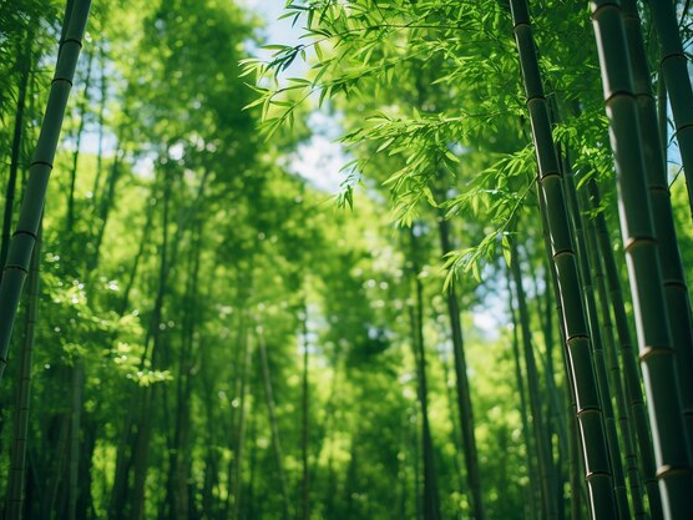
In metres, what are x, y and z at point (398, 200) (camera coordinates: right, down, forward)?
(0.24, -0.27, 3.04)

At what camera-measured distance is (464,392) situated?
5.90 metres

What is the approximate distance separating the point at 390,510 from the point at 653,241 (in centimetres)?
1212

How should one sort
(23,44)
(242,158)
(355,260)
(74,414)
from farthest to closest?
(355,260) > (242,158) > (74,414) > (23,44)

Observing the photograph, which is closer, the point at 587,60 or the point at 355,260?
the point at 587,60

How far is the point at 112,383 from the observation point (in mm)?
6048

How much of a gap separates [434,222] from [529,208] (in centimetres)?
228

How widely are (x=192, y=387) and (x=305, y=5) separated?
22.8 ft

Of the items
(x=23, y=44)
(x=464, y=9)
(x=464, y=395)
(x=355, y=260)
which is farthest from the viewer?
(x=355, y=260)

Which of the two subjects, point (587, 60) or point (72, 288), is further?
point (72, 288)

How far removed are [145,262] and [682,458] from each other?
6.86 m

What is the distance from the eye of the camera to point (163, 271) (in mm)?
6150

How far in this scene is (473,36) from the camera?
2.85 metres

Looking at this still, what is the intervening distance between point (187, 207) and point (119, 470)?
288cm

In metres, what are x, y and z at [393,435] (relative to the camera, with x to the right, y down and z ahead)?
(0.82, 3.09, 11.71)

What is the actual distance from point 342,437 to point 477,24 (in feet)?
32.0

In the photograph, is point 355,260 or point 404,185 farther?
point 355,260

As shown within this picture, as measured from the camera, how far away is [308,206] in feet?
26.6

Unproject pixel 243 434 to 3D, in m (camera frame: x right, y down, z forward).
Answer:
(-1.40, 2.38, 9.13)

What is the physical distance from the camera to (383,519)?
41.4 feet

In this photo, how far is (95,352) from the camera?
4997mm

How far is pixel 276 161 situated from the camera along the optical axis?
8127 millimetres

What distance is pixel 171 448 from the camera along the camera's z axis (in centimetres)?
771
